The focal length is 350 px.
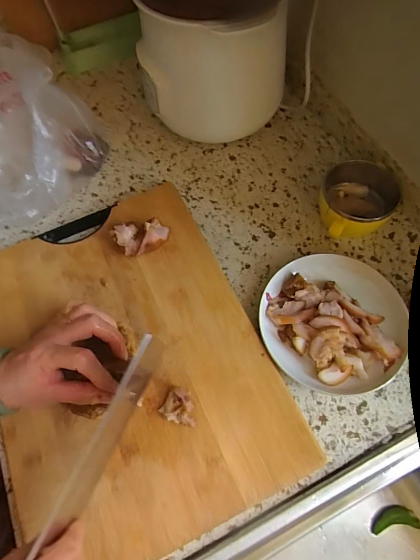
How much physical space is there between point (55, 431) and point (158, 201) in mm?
310

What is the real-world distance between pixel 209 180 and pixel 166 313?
228 mm

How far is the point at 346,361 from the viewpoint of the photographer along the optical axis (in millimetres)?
374

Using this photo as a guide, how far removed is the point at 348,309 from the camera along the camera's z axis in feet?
1.314

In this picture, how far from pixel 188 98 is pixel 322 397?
428 mm

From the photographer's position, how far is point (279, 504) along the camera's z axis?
0.349 meters

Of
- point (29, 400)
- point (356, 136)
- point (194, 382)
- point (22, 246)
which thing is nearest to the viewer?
point (29, 400)

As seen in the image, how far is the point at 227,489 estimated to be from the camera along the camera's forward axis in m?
0.336

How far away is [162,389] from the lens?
0.377m

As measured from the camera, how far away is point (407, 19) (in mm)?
399

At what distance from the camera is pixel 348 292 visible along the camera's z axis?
426mm

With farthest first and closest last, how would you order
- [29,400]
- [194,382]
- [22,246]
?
[22,246] → [194,382] → [29,400]

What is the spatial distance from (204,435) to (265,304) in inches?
6.33

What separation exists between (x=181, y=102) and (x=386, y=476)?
0.528 metres

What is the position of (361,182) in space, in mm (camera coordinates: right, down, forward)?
(213, -138, 490)

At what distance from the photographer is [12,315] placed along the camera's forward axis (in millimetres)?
428

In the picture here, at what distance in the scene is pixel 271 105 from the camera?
0.498m

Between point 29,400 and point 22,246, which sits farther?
point 22,246

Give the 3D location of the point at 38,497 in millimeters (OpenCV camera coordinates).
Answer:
(-168, 213, 341)

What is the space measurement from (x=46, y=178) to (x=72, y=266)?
122 mm

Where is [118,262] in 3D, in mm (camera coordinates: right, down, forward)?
(-118, -23, 445)

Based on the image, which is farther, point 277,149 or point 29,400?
point 277,149

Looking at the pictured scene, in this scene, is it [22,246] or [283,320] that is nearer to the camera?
[283,320]
